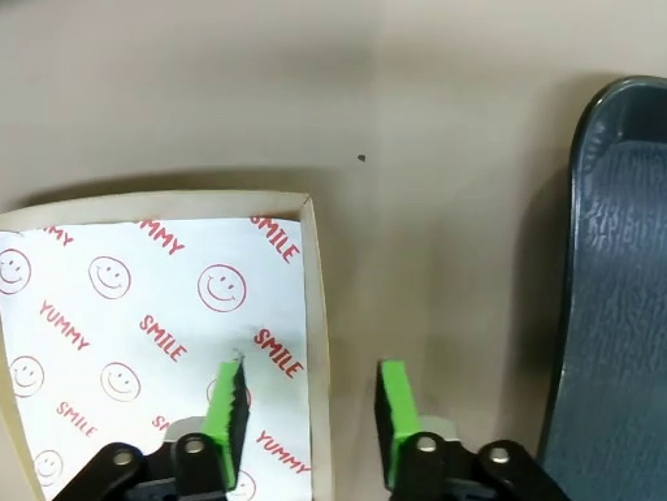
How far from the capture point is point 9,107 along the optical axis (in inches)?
6.08

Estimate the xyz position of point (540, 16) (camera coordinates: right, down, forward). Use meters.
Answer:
(0.073, -0.081, 0.140)

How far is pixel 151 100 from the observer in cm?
15.3

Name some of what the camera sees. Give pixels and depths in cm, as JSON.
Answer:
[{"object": "empty lined box", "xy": [147, 318], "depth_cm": 16.9}, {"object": "large dark tray", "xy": [652, 328], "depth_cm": 15.5}]

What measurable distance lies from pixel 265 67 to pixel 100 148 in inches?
2.67

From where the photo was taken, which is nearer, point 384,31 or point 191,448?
point 191,448

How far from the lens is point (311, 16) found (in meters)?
0.145

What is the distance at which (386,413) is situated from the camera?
0.392 feet

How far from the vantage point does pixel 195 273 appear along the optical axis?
0.164 meters

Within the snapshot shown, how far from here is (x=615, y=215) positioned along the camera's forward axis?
0.149 m

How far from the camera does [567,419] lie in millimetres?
163

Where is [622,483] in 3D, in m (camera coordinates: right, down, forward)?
(0.135, 0.105, 0.170)

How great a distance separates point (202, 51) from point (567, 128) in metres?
0.129

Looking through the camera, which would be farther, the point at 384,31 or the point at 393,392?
the point at 384,31

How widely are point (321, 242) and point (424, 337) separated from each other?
5.0 centimetres

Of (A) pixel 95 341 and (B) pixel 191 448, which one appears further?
(A) pixel 95 341

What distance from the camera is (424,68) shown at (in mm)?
147

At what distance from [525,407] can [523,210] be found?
0.255ft
